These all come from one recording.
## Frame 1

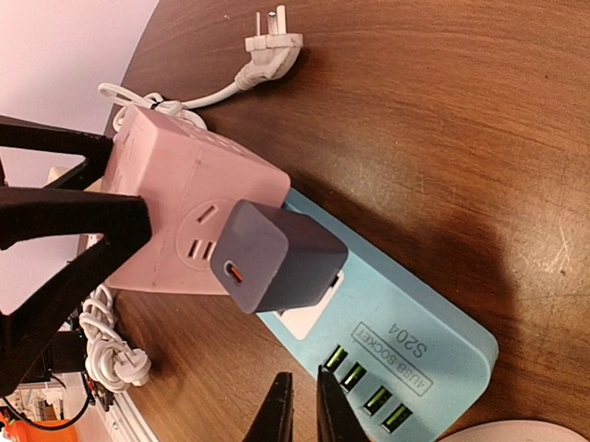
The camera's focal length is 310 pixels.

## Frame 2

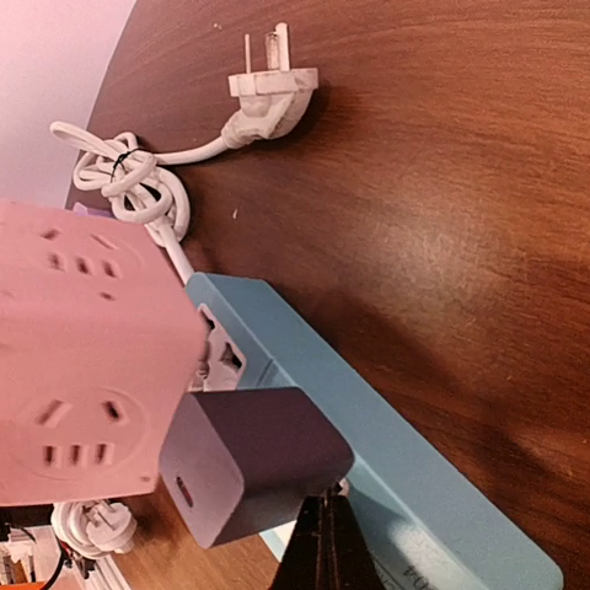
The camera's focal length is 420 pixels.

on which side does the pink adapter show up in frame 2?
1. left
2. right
1.
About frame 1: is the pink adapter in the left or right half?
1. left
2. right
1.
